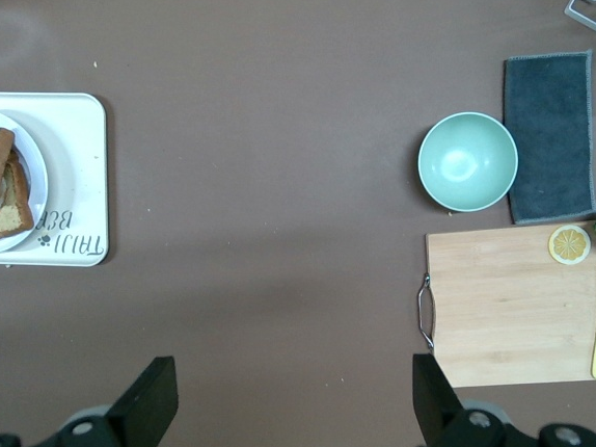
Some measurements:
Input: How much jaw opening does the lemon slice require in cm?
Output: Approx. 5.9 cm.
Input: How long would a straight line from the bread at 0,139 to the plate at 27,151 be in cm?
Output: Approx. 3.8 cm.
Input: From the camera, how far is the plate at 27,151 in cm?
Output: Approx. 61.7 cm.
